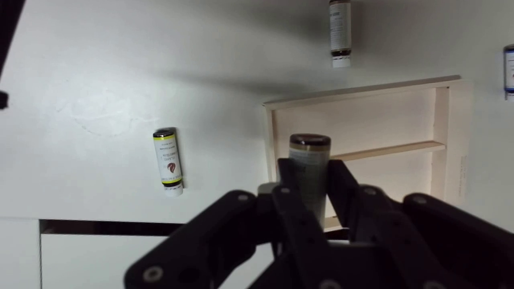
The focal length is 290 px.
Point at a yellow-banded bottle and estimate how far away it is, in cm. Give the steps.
Position in the image: (168, 160)
Edge pixels: (158, 163), (180, 160)
Apparent size = sqrt((180 - 158)**2 + (163 - 160)**2) = 22 px
Real size ~ 2.6 cm
Depth = focal length * real size / apparent size = 290 * 2.6 / 22 = 34.3 cm
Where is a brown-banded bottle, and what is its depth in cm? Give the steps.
Position in the image: (340, 30)
Edge pixels: (330, 34), (350, 33)
Apparent size = sqrt((350 - 330)**2 + (34 - 33)**2) = 20 px
Real size ~ 2.4 cm
Depth = focal length * real size / apparent size = 290 * 2.4 / 20 = 34.8 cm
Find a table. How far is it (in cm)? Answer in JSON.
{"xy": [100, 88], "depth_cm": 32.8}
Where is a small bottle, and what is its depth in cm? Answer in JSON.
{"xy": [309, 184], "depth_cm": 16.2}
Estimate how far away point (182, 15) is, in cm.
32.7
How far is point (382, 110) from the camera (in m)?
0.403
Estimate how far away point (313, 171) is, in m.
0.160
